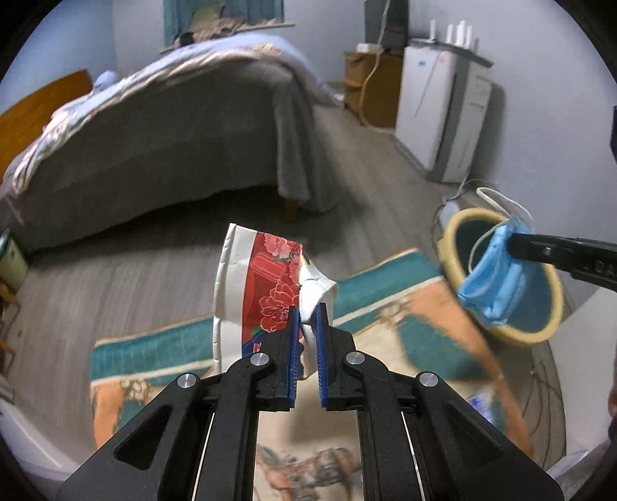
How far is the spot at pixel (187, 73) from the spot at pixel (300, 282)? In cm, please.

57.5

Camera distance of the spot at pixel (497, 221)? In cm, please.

33.8

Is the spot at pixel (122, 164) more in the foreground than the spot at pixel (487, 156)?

yes

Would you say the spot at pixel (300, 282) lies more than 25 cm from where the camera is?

no

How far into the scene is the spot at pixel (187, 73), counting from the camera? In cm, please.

37.8

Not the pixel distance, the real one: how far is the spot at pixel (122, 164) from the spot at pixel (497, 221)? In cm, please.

90.9

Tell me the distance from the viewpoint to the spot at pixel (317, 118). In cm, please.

140.7

